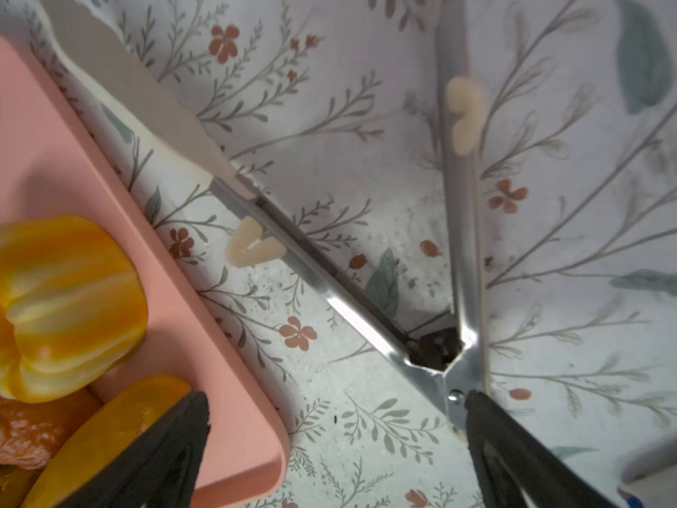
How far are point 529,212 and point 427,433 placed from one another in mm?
106

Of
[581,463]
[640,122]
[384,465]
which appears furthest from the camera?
[384,465]

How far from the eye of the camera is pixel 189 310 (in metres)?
0.138

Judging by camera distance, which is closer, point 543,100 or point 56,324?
point 543,100

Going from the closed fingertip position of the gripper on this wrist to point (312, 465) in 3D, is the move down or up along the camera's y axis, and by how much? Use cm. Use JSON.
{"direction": "down", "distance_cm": 6.5}

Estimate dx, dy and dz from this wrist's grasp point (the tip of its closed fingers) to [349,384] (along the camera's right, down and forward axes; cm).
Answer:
(0.7, 1.3, 4.9)

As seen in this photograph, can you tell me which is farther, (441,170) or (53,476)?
(53,476)

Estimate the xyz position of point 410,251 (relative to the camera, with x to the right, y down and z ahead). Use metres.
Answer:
(0.030, -0.001, 0.119)

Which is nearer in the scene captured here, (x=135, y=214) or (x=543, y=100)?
(x=543, y=100)

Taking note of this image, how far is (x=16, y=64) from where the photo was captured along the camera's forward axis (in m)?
0.141

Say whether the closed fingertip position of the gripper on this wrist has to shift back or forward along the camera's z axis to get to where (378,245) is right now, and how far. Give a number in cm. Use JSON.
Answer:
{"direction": "forward", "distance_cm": 2.6}

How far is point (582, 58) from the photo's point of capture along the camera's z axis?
89 mm

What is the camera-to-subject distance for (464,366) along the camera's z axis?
0.111m

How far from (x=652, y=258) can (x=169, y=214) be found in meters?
0.202

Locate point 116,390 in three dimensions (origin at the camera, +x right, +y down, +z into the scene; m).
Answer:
(-0.147, 0.084, 0.189)

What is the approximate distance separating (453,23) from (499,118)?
1.33 inches

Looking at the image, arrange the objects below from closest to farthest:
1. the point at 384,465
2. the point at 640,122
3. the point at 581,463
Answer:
the point at 640,122 < the point at 581,463 < the point at 384,465

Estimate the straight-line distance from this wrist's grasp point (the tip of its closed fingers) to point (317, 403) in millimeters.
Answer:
64

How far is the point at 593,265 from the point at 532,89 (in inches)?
2.47

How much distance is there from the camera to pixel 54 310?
12.4 centimetres

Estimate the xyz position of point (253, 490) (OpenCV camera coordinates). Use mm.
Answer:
(-50, 129, 168)

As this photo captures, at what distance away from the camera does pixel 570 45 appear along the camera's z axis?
0.089m

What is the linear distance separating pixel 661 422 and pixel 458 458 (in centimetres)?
7.9

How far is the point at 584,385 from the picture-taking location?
115 mm

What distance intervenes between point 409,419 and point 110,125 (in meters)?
0.202

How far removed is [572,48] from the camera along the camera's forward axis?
89 mm

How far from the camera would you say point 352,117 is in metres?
0.111
